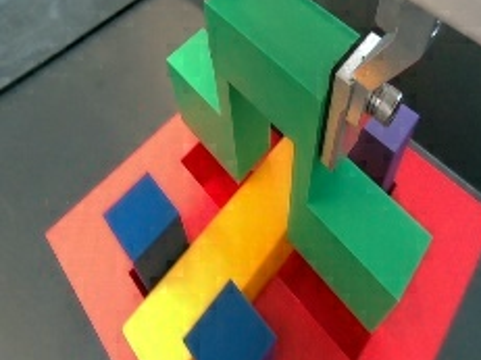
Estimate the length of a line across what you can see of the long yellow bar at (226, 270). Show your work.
Actual span ≈ 4.6 cm
Edges: (192, 245), (257, 293)
Apparent span = √((257 - 192)² + (293 - 245)²) = 81 px
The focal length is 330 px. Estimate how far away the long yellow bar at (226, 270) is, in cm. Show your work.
Distance = focal length · actual span / apparent span = 330 · 4.6 / 81 = 18.7 cm
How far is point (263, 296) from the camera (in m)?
0.208
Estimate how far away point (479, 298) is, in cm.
25.8
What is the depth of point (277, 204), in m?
0.205
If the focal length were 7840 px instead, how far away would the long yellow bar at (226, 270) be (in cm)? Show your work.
Distance = focal length · actual span / apparent span = 7840 · 4.6 / 81 = 445.2 cm
